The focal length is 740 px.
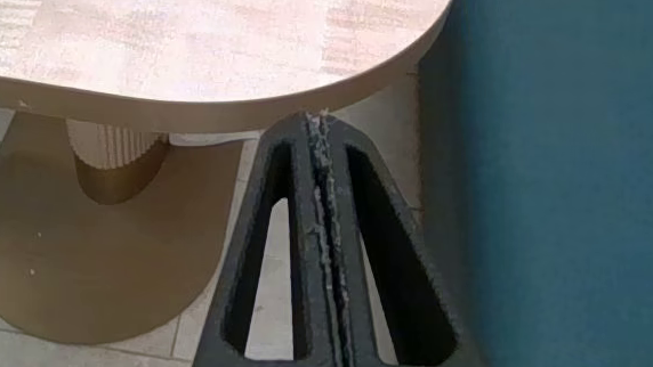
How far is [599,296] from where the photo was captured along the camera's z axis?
62.4 cm

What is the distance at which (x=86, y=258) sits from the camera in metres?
0.953

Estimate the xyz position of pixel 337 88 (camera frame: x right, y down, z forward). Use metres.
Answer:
(0.004, -0.041, 0.314)

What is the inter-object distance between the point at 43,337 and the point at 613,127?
692 millimetres

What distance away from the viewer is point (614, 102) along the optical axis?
0.769 metres

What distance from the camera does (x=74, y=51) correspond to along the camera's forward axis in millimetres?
298

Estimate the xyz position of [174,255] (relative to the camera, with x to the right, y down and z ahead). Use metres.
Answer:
(-0.209, 0.099, 0.975)

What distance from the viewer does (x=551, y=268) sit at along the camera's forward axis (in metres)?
0.635

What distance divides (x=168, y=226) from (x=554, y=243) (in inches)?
21.36

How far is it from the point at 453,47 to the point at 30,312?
2.006ft

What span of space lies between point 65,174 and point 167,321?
28.0cm

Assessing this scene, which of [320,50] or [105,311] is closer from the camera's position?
[320,50]

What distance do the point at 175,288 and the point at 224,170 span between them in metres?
0.208

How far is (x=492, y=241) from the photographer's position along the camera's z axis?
0.665m

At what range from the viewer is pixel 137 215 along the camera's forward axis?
100.3 cm

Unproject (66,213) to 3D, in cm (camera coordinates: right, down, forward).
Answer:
(-36.5, 4.3, 98.9)

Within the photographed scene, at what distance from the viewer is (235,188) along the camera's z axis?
109.0cm

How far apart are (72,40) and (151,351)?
0.667m

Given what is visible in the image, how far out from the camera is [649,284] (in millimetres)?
639
